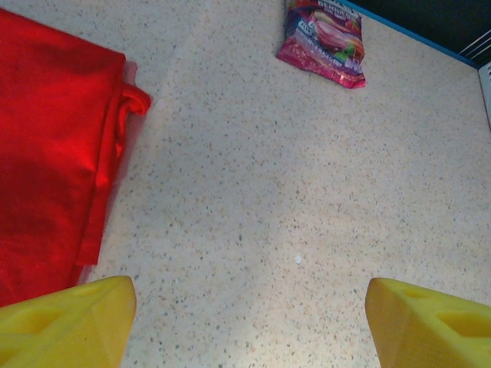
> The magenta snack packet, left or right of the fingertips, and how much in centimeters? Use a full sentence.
The sideways correction needed to align the end effector with the magenta snack packet is 9.3 cm right.
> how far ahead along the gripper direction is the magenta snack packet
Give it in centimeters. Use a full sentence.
In the gripper's forward direction, the gap from the tips to the magenta snack packet measures 35.7 cm.
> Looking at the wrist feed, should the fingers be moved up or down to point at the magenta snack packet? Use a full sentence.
For the fingers to point right at the magenta snack packet, the wrist-cam view says move up.
